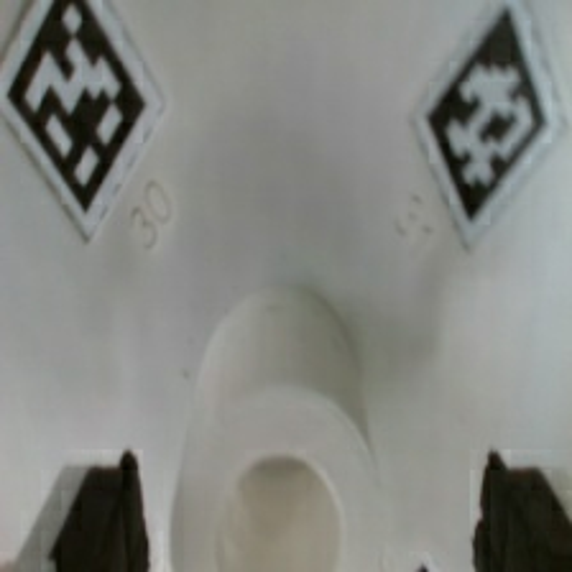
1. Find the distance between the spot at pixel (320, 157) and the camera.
9.0 centimeters or so.
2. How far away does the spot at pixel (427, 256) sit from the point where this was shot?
Somewhere near 9.7 centimeters.
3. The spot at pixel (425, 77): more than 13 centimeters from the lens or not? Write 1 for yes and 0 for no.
0
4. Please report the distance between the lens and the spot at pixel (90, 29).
Around 8.1 centimeters.
